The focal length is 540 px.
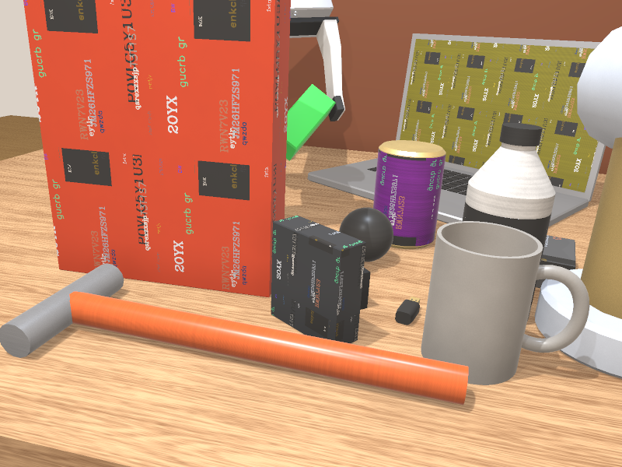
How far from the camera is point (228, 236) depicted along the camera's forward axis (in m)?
0.466

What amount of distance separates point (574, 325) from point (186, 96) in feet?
1.098

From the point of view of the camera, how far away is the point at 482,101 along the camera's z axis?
2.878 ft

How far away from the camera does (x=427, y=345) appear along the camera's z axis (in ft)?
1.292

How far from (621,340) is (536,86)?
54.4 centimetres

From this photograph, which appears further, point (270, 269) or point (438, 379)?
point (270, 269)

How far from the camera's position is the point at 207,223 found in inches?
18.34

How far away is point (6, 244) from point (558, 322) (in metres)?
0.537

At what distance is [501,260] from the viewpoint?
0.340m

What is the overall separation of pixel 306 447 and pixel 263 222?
0.200 metres

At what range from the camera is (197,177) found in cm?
45.2

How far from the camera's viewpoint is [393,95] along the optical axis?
1035mm

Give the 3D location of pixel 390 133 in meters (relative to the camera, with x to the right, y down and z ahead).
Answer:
(0.158, -0.198, 1.060)

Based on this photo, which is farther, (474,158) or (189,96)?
(474,158)

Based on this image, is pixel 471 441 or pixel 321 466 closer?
pixel 321 466

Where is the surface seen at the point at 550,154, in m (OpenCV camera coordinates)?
(0.364, -0.120, 0.813)

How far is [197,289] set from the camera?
489 millimetres
